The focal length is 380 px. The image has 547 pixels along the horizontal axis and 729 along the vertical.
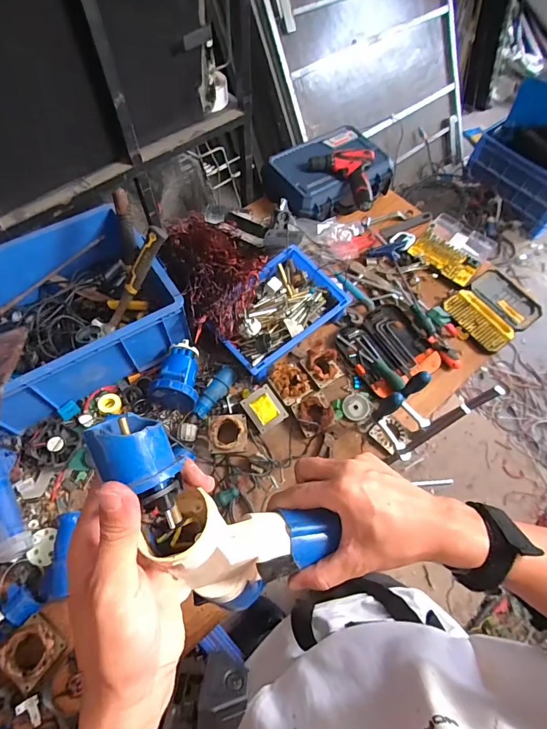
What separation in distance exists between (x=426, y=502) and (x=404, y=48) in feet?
8.668

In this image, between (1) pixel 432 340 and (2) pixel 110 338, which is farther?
(1) pixel 432 340

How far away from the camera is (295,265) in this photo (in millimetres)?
980

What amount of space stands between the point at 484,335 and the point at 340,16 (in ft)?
5.646

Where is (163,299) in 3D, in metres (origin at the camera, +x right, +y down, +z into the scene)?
(-0.266, -0.157, 0.930)

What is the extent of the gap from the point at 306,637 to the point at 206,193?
1.460 m

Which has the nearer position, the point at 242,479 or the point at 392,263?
the point at 242,479

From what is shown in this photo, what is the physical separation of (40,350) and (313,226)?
757 millimetres

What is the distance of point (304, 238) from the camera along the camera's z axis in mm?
1086

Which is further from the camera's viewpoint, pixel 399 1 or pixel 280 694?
pixel 399 1

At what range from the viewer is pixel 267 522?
30.5 centimetres

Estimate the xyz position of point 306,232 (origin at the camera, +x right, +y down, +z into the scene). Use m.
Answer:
(0.092, -0.369, 1.076)

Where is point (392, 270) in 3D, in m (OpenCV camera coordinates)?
(0.339, -0.268, 1.093)

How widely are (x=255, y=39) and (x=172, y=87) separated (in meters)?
0.998

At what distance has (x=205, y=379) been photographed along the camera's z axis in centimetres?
91.3

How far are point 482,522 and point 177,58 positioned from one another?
3.604ft

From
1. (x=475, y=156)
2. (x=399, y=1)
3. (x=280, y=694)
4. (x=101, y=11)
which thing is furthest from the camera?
(x=475, y=156)

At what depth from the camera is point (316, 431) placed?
33.24 inches

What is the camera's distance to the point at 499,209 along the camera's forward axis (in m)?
2.320

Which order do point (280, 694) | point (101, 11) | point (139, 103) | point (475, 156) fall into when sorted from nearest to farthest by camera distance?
point (280, 694)
point (101, 11)
point (139, 103)
point (475, 156)

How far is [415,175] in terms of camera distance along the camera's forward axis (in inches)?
96.75

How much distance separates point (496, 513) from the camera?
1.032 ft

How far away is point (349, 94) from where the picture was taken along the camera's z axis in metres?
1.971
